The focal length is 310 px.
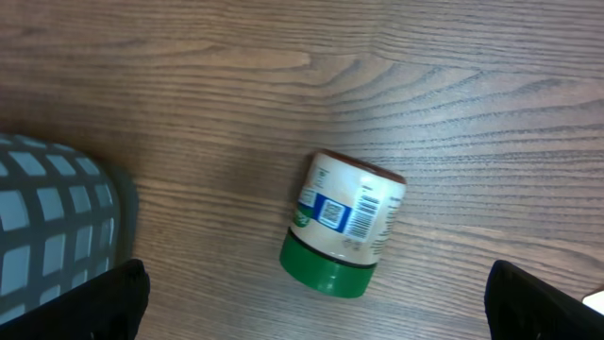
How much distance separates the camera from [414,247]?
24.5 centimetres

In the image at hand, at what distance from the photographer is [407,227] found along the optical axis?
0.244m

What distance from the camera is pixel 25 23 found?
0.926ft

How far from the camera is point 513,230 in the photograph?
0.233 metres

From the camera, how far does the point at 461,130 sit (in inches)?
9.23

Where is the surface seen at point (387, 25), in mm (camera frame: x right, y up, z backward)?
(66, 114, -238)

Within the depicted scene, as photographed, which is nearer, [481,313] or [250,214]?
[481,313]

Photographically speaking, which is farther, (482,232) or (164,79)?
(164,79)

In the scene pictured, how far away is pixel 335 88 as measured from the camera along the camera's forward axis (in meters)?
0.246

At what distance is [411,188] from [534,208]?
0.300 ft

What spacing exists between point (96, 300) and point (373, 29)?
24.3 cm

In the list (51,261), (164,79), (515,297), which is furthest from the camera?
(164,79)

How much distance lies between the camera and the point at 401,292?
0.248 metres

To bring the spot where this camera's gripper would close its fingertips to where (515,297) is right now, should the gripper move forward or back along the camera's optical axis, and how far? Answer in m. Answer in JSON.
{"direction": "back", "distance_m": 0.020}

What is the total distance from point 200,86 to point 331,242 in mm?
174

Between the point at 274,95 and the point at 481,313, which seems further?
the point at 274,95

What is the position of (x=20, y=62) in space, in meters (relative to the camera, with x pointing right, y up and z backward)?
(-0.266, 0.102, -0.286)

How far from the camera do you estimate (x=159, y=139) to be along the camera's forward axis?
270mm

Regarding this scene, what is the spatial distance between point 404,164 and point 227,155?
0.146m

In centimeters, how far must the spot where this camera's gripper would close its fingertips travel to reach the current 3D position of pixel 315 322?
19.1

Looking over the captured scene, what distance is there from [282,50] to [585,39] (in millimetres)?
222

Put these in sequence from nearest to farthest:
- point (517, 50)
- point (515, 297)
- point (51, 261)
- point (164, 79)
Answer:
point (515, 297) < point (51, 261) < point (517, 50) < point (164, 79)

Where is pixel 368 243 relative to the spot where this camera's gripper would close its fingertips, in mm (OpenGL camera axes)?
(41, -10, -92)

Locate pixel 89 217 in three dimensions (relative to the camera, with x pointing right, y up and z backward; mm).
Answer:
(-145, -32, -205)

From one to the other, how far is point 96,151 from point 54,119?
2.08 inches

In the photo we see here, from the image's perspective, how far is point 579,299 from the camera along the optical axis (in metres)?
0.229

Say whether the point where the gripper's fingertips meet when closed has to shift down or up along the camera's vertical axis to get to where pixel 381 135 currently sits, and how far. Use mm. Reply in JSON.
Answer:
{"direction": "up", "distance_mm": 62}
